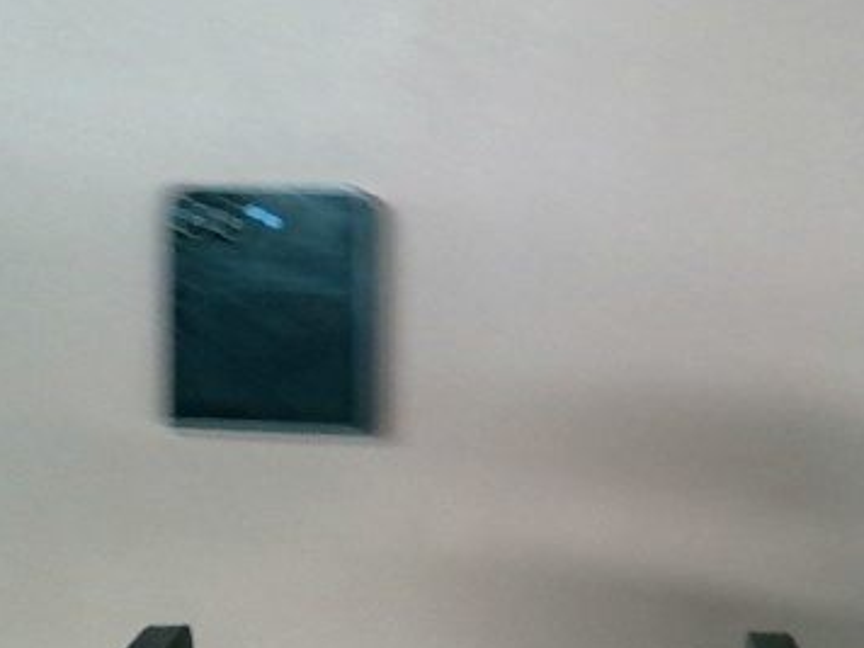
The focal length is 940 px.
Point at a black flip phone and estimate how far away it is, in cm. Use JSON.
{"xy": [270, 314], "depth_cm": 32.7}
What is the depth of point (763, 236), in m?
0.310
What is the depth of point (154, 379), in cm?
33.4
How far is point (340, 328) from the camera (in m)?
0.325
